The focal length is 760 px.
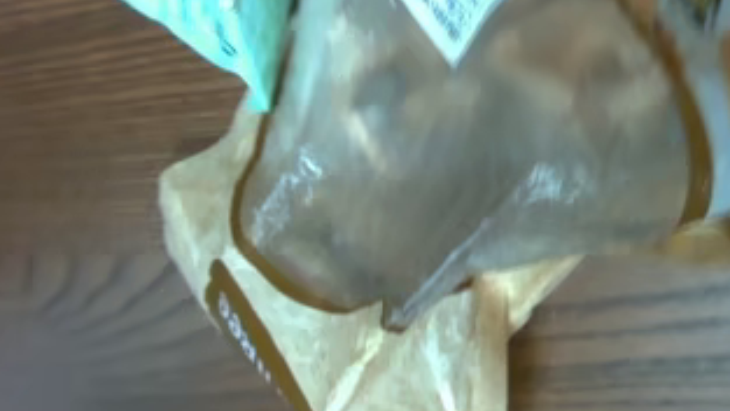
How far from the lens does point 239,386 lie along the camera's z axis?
1.049 feet

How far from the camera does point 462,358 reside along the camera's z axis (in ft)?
0.646

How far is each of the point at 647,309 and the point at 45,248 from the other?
25.9 centimetres

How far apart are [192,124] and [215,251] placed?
0.049 meters

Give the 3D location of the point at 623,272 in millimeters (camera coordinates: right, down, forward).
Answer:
(71, 18, 199)

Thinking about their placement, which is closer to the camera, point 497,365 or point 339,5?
point 339,5

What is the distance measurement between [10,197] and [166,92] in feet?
0.394

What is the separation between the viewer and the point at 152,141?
0.276 meters

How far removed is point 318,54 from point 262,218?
5.2cm

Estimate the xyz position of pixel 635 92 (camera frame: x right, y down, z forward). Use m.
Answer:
(0.050, -0.021, 0.135)

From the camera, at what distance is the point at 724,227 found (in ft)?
0.438

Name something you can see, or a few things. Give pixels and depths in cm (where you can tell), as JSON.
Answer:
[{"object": "paper bag", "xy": [390, 356], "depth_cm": 20.8}, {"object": "clear bag", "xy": [481, 113]}]

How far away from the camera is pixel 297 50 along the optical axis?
0.657 ft

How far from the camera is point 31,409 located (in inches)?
16.98

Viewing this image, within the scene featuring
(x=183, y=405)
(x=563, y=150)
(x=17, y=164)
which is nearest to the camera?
(x=563, y=150)

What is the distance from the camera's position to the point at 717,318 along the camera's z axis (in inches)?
7.49

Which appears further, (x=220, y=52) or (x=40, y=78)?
(x=40, y=78)

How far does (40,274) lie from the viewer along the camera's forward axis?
0.357m
